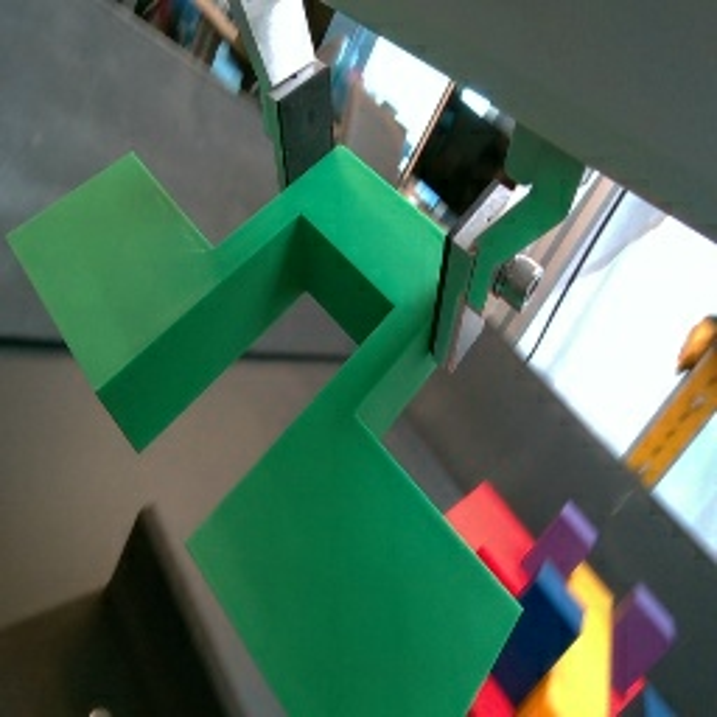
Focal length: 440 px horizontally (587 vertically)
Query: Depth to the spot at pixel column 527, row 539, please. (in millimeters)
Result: ~435 mm.
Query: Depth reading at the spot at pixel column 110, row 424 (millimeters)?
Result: ~286 mm.
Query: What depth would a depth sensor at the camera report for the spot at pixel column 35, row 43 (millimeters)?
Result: ~298 mm.
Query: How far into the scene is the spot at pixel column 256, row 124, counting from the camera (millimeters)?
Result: ~478 mm.
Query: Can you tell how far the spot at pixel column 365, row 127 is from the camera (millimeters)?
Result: ~1529 mm.
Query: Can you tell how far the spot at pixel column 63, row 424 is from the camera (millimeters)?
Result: ~263 mm.
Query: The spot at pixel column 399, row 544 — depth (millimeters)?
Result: ~101 mm.
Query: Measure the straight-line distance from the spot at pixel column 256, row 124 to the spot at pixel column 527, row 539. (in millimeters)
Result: ~435 mm.
